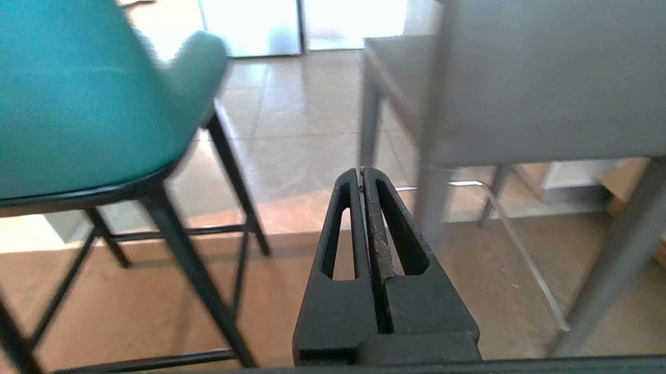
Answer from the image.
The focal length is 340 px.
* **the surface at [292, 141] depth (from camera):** 1.459m
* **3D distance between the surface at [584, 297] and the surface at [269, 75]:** 1.962m
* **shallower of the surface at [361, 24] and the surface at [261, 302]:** The surface at [261, 302]
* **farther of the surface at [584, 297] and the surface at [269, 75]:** The surface at [269, 75]
